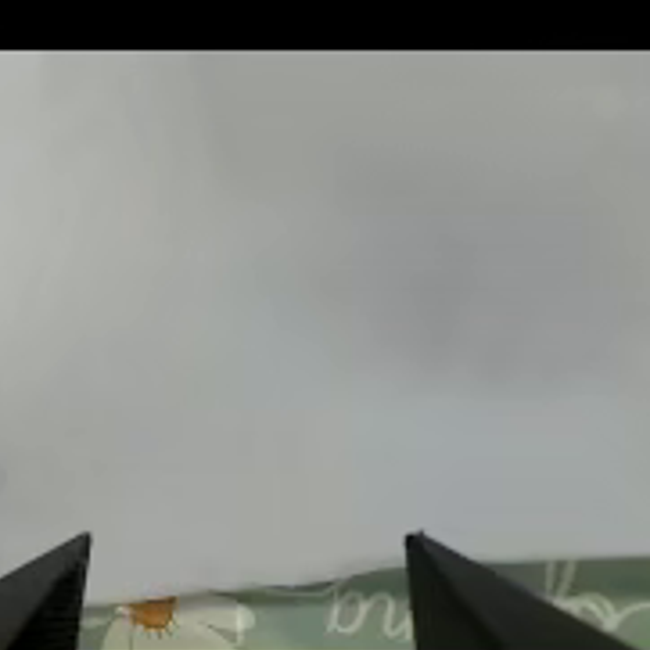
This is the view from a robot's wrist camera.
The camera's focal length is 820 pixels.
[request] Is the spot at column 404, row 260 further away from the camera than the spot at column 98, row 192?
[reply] no
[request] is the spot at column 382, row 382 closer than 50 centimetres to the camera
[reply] yes
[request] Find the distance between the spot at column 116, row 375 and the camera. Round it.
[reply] About 32 centimetres from the camera.
